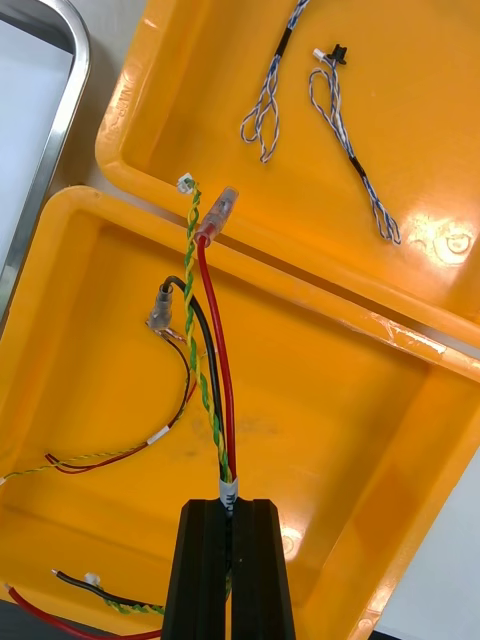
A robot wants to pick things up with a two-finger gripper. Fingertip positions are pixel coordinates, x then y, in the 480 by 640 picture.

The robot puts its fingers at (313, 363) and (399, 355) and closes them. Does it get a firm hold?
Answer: No

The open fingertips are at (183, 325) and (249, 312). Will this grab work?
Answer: Yes

